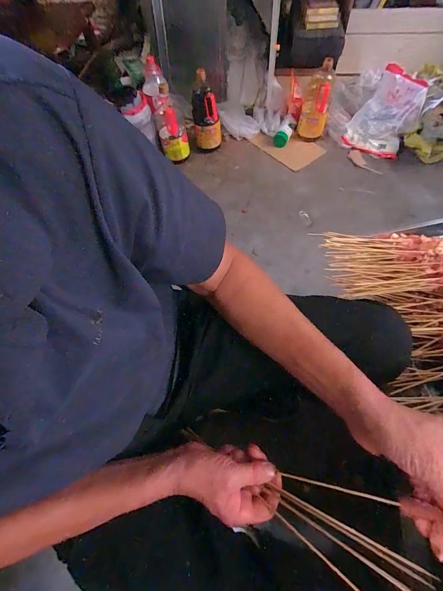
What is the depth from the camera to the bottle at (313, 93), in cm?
116.7
